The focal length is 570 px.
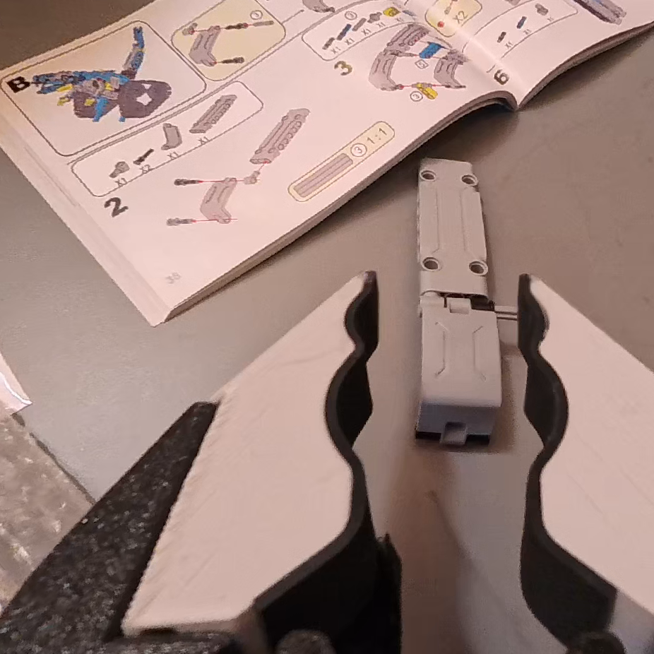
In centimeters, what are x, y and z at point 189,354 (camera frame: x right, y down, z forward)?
(-4.0, 0.9, 19.6)

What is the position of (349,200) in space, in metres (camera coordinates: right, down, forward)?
(0.012, -0.050, 0.227)

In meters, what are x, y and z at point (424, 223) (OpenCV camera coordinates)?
(0.037, -0.038, 0.204)

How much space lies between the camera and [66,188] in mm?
225

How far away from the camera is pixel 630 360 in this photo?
9.3 cm

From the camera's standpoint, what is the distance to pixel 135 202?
221mm

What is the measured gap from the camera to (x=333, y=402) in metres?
0.094

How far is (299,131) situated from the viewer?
0.228 meters

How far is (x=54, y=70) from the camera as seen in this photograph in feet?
0.827

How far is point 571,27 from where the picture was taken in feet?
0.856

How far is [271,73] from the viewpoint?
0.787 ft

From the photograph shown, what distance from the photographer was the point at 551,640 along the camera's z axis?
14.9 centimetres
